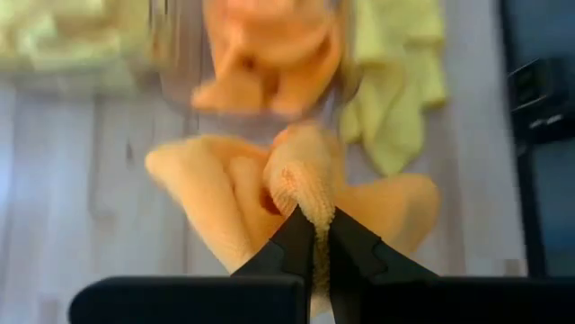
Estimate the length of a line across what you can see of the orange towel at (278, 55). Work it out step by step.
Actual size ~ 13.5 cm
Opposite edges: (211, 51), (339, 60)
Size in pixels = sqrt((339 - 211)**2 + (60 - 51)**2) = 128 px
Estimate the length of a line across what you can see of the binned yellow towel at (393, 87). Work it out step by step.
Actual size ~ 9.7 cm
Opposite edges: (358, 87), (445, 87)
Size in pixels = 445 - 358 = 87 px
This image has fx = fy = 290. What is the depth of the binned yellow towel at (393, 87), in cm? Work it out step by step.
Depth = focal length * actual size / size in pixels = 290 * 9.7 / 87 = 32.3 cm
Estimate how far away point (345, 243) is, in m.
0.07
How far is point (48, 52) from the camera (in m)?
0.25
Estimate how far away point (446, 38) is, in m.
0.35
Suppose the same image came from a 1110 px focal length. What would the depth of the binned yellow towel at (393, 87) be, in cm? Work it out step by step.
Depth = focal length * actual size / size in pixels = 1110 * 9.7 / 87 = 123.8 cm
